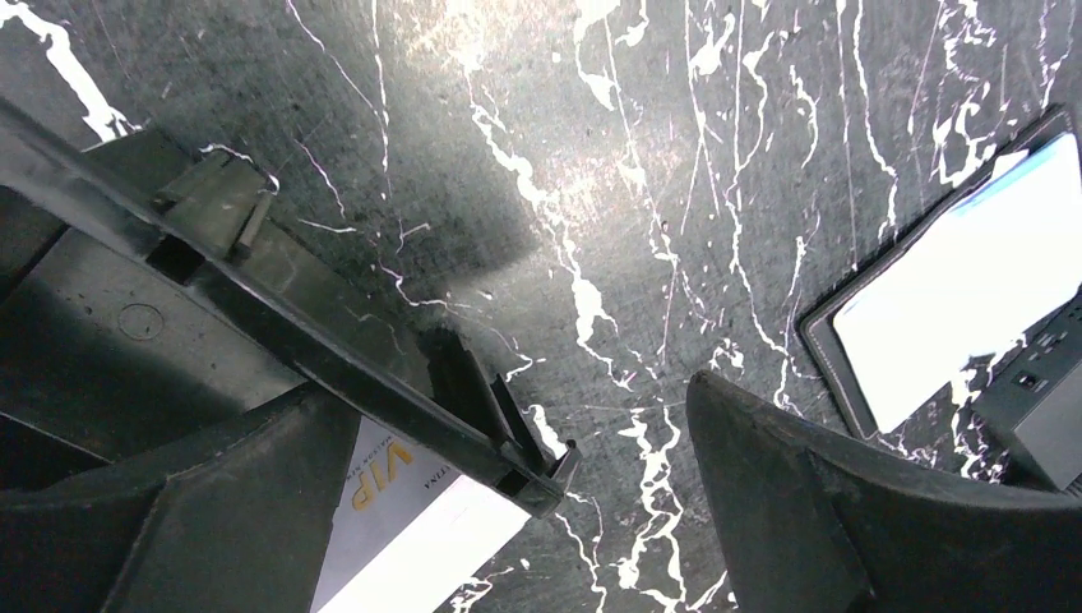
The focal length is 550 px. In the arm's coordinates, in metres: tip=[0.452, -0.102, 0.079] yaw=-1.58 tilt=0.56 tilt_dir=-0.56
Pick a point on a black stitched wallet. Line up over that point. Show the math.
Black stitched wallet: at (1053, 124)
Going straight down, the gripper lands at: (473, 298)
Offset right in the image ≈ 0.271 m
Offset up in the image ≈ 0.055 m
Image right, in the arm's axes = (cos(yaw), sin(yaw)) = (cos(-1.58), sin(-1.58)) = (-0.009, -1.000)
Image up, in the arm's axes = (-sin(yaw), cos(yaw)) = (1.000, -0.009)
Move = offset right × image right + offset up × image up = 0.271 × (-0.009, -1.000) + 0.055 × (1.000, -0.009) = (0.053, -0.271) m
Target = tip + move = (0.452, -0.102) + (0.053, -0.271) = (0.505, -0.373) m
Distance to move = √(0.053² + (-0.271)²) = 0.276 m
Lined up already (within 0.02 m)? 0.276 ≥ 0.02, so no
